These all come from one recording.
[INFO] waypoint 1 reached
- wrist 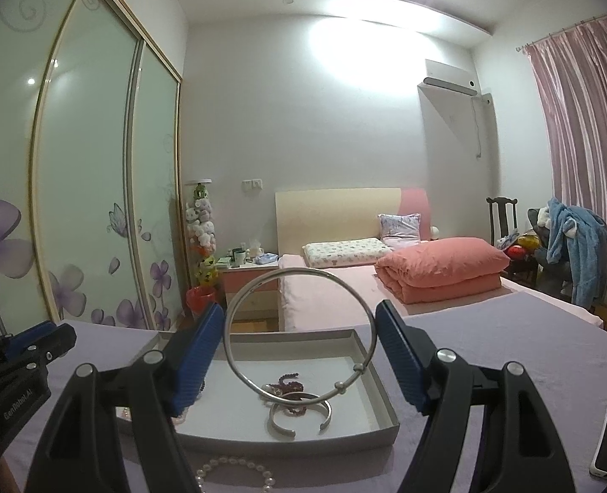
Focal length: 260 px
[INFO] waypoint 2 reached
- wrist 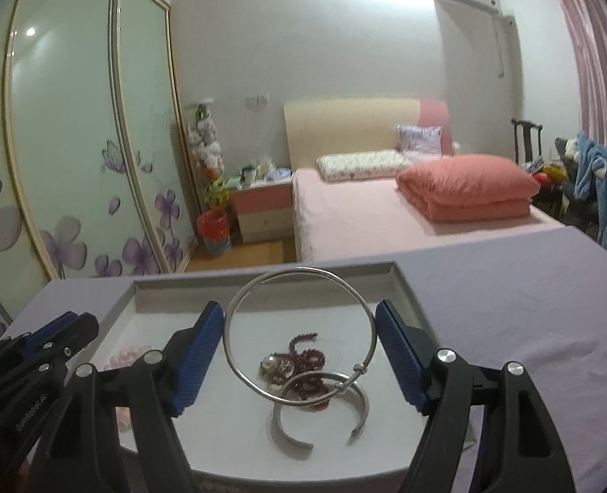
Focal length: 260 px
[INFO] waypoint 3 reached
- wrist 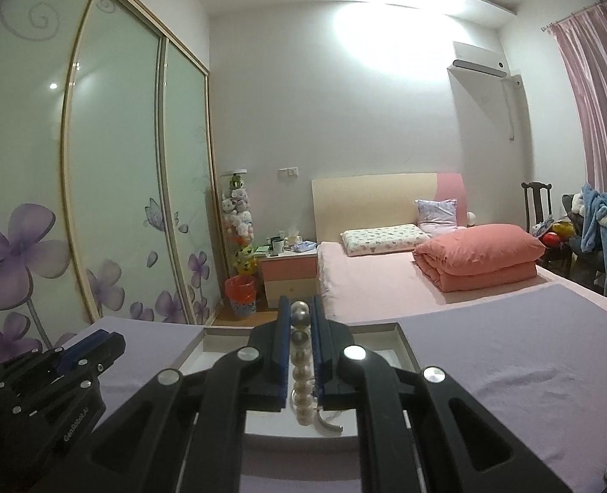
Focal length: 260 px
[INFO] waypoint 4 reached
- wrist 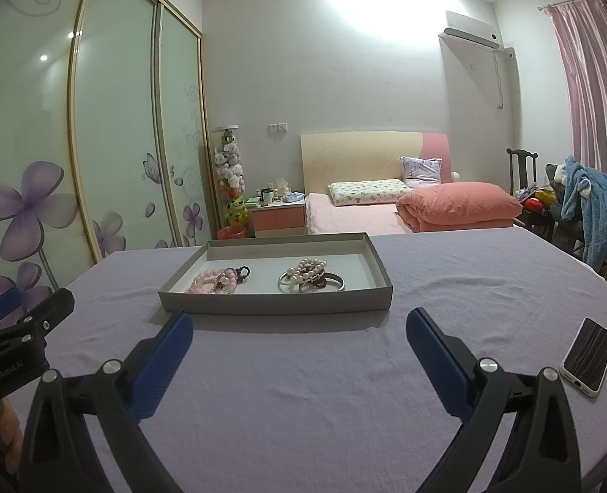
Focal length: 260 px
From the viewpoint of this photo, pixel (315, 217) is 5.6ft away.
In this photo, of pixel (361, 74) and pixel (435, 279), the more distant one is pixel (361, 74).
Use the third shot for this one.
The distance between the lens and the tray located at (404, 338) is 1.1ft.
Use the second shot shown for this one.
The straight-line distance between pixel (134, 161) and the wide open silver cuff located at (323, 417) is 4.9ft.
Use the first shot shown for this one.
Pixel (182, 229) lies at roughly 6.8ft from the camera.
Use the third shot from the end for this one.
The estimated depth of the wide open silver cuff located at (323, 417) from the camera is 0.5ft.
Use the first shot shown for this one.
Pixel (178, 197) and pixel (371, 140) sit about 5.9ft from each other.
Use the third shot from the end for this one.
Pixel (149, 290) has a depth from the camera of 0.9ft.
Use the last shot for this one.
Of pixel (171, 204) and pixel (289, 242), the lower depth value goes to pixel (289, 242).
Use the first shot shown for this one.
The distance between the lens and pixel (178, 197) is 6.7ft.
